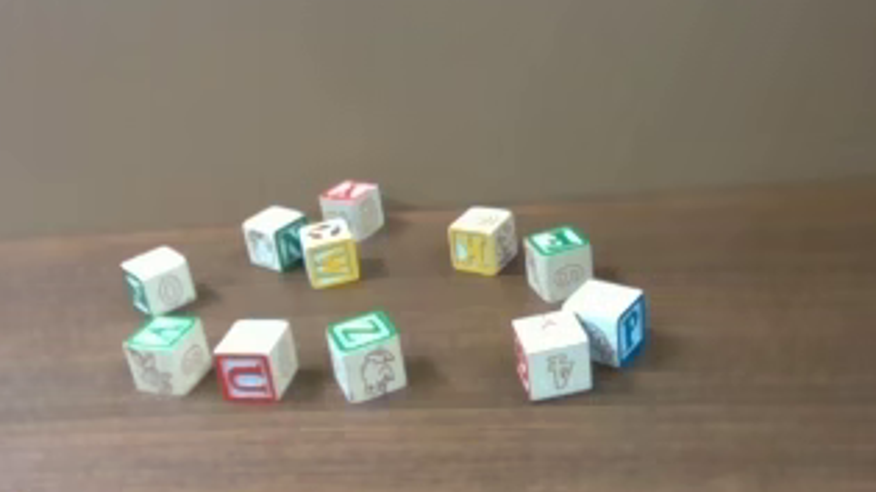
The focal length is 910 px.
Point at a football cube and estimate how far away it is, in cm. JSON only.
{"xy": [604, 304], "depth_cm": 44.2}
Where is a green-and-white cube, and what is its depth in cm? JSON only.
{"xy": [362, 334], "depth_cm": 44.2}
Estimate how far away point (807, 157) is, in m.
0.612
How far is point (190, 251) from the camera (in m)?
0.627
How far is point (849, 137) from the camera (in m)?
0.604
